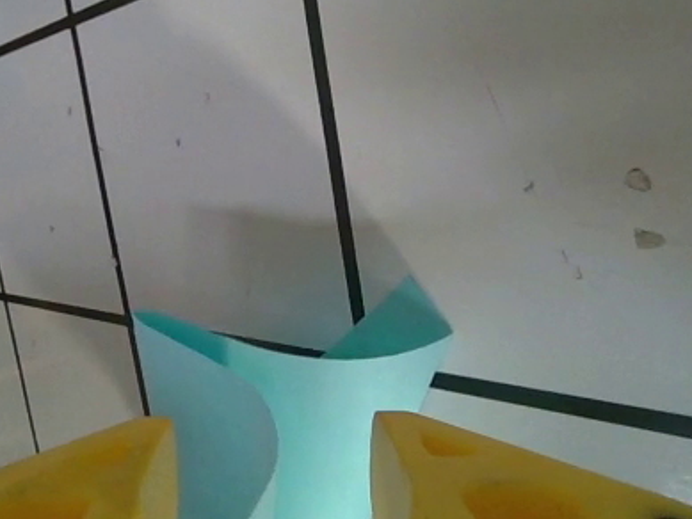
Q1. Is 6.5 centimetres more than the distance from the fingertips to the paper seen at column 274, row 425?
A1. Yes

